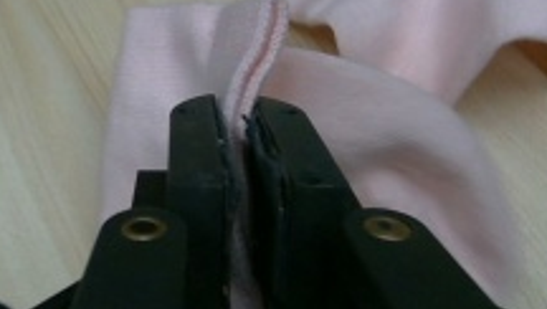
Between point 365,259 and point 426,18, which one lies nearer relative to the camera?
point 365,259

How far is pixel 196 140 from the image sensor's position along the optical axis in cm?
8.9

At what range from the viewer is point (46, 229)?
0.521 feet

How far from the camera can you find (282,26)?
10.6cm

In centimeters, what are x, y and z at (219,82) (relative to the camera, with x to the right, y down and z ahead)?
(-1.1, -1.5, 11.3)

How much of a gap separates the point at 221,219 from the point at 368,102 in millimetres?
62

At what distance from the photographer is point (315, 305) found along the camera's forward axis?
0.082m

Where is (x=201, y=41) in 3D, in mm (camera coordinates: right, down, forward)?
(-18, -28, 132)

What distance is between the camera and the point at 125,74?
14.6 centimetres

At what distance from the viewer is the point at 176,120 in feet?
0.311

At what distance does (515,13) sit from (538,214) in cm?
5.5

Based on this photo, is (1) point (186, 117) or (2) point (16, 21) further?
(2) point (16, 21)

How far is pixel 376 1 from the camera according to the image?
0.571 feet

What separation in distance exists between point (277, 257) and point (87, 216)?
0.097 meters

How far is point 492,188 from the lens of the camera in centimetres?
13.5

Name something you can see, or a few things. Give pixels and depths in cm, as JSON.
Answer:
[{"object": "pale pink cloth", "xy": [459, 59], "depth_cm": 16.6}]

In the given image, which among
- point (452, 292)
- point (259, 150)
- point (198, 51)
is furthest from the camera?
point (198, 51)

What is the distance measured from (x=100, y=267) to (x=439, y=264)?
39 mm
